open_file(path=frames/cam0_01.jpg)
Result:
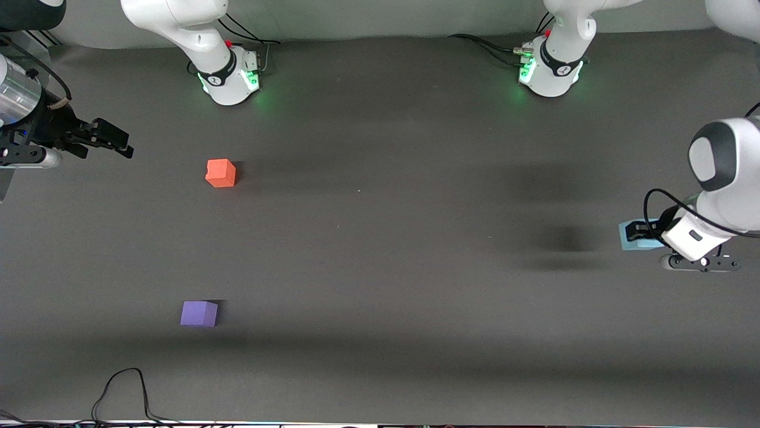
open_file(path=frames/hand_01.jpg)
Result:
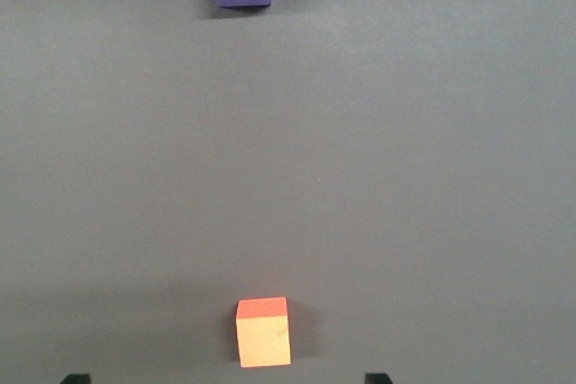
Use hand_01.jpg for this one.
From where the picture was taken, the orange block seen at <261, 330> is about fifty-five centimetres away.
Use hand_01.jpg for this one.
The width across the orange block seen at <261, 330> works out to six centimetres.
